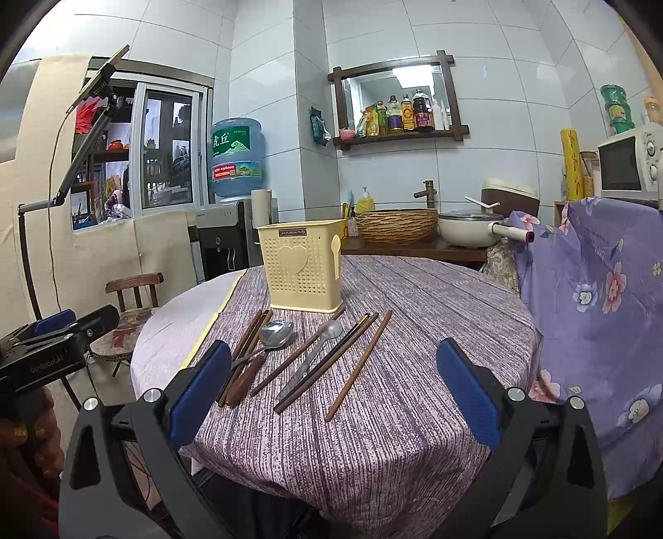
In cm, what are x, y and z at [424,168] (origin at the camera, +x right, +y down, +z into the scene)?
(49.8, -53.4, 124.1)

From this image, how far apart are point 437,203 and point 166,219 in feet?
4.494

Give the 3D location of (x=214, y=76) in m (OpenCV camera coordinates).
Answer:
(-0.698, -1.141, 1.075)

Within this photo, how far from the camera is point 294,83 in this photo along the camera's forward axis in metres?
1.017

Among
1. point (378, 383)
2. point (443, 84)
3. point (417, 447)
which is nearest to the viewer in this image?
point (417, 447)

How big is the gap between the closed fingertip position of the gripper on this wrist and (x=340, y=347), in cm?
20.4

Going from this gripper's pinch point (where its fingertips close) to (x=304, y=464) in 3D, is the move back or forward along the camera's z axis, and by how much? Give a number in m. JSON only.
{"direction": "forward", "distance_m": 0.022}

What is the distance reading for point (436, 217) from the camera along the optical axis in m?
1.030

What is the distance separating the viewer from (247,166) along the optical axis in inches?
41.59

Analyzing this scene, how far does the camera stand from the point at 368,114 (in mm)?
1215

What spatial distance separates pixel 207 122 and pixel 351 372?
1446 millimetres

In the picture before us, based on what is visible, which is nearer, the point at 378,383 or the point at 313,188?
the point at 378,383

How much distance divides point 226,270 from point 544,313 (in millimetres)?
1317

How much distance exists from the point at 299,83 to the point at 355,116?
420 millimetres

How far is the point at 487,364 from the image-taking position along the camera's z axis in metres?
0.240

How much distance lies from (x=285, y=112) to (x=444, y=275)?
105.6 cm

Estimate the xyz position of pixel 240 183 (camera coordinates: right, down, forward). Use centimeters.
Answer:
(-42.0, -38.5, 107.2)

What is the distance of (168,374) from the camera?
25.8 cm

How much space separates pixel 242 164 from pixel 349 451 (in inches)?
45.05

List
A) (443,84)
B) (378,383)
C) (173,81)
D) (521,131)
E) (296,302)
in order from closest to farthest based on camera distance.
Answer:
(378,383) → (296,302) → (173,81) → (521,131) → (443,84)

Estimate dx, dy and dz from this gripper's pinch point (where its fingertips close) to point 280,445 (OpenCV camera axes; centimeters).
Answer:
(-4.3, 10.9, 4.1)

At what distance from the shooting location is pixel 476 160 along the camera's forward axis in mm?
1102

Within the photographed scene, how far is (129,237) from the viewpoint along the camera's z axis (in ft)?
2.697

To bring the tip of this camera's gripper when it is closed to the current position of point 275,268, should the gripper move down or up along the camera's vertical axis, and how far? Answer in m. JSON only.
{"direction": "up", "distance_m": 0.035}

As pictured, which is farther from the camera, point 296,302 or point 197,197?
point 197,197

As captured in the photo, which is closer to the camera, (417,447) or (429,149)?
(417,447)

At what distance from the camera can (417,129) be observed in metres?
1.110
